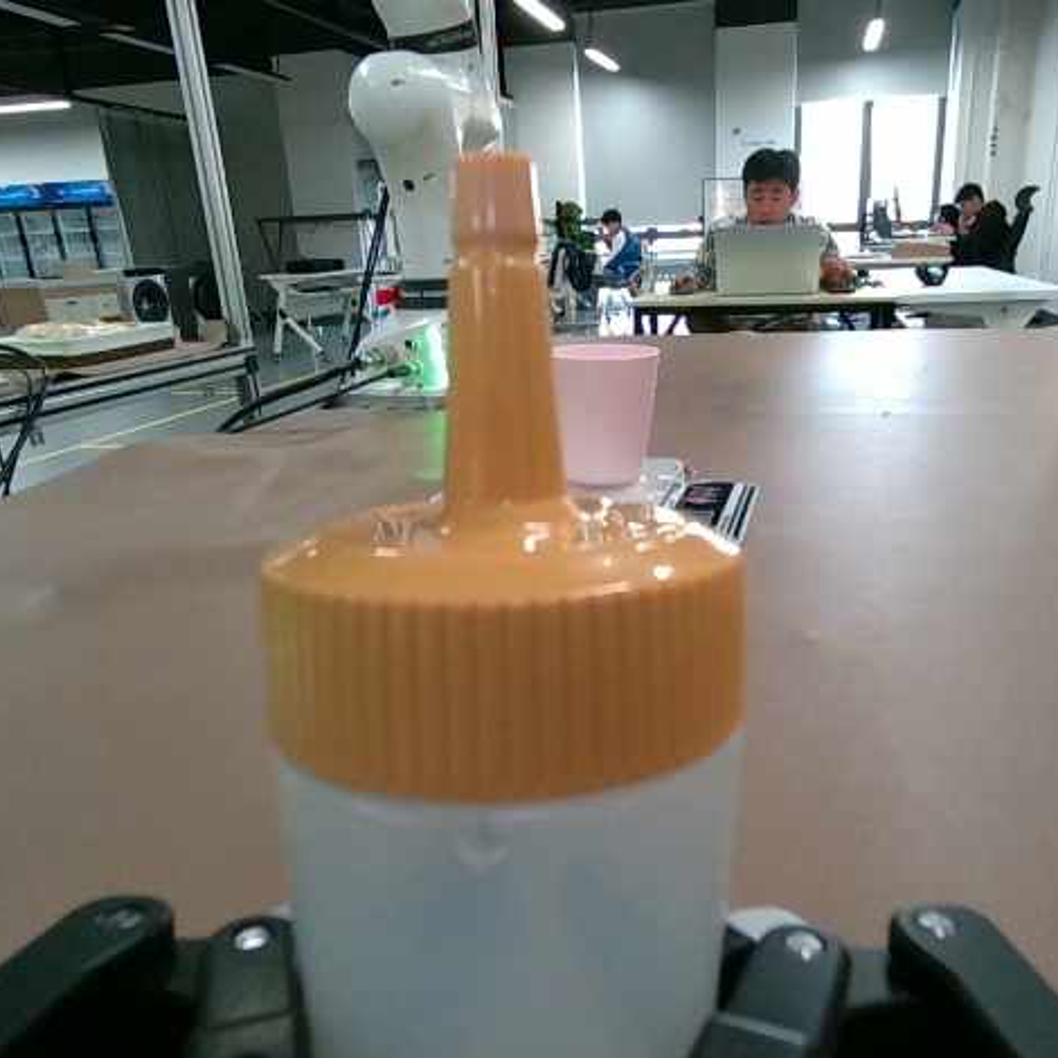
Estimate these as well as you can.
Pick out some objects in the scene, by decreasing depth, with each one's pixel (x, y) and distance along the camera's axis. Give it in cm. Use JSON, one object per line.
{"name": "silver laptop", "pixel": [757, 259], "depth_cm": 268.5}
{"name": "pink cup", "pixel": [604, 392], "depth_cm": 53.5}

